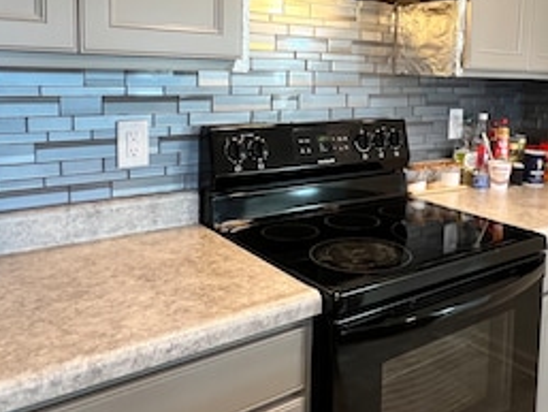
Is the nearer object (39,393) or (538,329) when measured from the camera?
(39,393)

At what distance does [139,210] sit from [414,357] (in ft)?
2.72

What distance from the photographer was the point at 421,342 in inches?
52.3

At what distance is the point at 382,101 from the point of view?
2046 millimetres

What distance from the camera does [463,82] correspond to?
7.44 ft

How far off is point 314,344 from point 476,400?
0.60 meters

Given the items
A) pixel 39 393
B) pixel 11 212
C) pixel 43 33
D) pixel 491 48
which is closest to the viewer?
pixel 39 393

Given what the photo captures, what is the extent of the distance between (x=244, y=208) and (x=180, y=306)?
56cm

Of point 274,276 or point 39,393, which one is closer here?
point 39,393

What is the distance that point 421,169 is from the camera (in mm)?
2090

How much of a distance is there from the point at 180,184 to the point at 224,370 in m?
0.68

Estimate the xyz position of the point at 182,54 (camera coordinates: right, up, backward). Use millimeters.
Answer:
(-207, 366, -1292)

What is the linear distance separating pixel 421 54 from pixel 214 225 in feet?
3.15

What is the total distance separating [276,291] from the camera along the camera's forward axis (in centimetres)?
121

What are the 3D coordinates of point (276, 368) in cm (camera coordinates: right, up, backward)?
(2, -32, -121)

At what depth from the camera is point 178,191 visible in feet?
5.48

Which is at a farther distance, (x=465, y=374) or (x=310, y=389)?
(x=465, y=374)

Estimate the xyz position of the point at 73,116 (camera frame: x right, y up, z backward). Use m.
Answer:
(-0.50, 0.25, -1.48)

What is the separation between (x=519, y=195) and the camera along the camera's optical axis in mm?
2061

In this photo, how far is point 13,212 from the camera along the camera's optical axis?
146cm

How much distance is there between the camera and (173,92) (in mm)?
1610

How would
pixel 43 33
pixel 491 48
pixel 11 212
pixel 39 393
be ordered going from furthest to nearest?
pixel 491 48 > pixel 11 212 > pixel 43 33 > pixel 39 393

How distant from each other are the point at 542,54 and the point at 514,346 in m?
1.14
